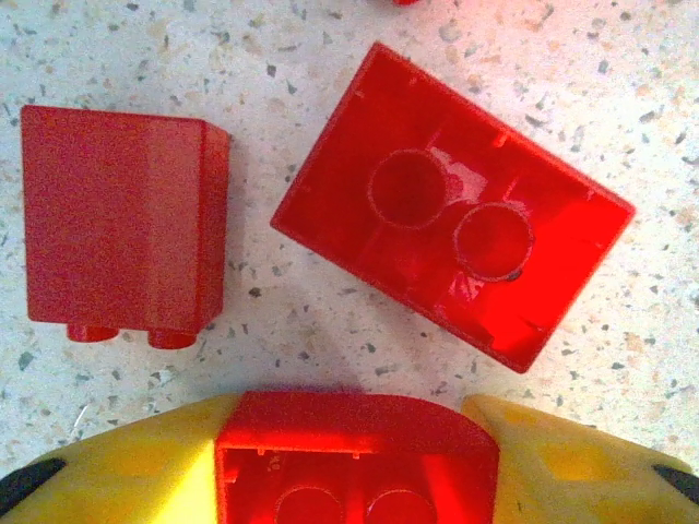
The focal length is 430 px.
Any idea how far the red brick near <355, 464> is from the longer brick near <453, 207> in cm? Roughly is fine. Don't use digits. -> Five centimetres
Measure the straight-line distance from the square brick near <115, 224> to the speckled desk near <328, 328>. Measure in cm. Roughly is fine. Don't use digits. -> Five centimetres
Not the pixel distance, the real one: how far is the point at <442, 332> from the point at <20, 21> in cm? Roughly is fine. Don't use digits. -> Eleven centimetres
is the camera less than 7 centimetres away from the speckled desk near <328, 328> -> No
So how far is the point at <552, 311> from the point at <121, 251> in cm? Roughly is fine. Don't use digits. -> Seven centimetres
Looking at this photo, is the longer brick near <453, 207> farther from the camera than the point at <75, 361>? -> No
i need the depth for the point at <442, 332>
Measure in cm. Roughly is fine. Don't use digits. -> Nine centimetres
